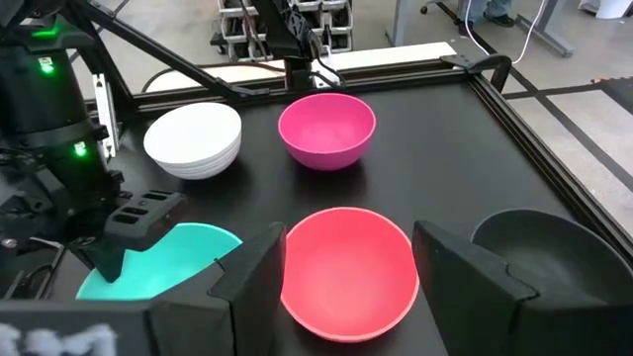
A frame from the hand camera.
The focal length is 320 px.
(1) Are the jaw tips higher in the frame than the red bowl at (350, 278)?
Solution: Yes
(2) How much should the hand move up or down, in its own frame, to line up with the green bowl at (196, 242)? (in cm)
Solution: Down by 12.2 centimeters
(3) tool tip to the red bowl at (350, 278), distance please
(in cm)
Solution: 28.1 centimeters
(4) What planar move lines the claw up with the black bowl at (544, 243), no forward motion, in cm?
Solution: Right by 24.8 centimeters and down by 14.0 centimeters
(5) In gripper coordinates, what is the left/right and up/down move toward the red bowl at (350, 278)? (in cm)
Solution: Right by 2.7 centimeters and down by 18.3 centimeters
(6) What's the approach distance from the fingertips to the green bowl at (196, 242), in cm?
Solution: 19.1 centimeters
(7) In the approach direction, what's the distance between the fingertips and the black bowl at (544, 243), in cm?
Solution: 21.8 centimeters
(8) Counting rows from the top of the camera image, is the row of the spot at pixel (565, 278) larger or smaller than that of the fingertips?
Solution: Larger
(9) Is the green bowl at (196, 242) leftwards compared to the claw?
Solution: Yes
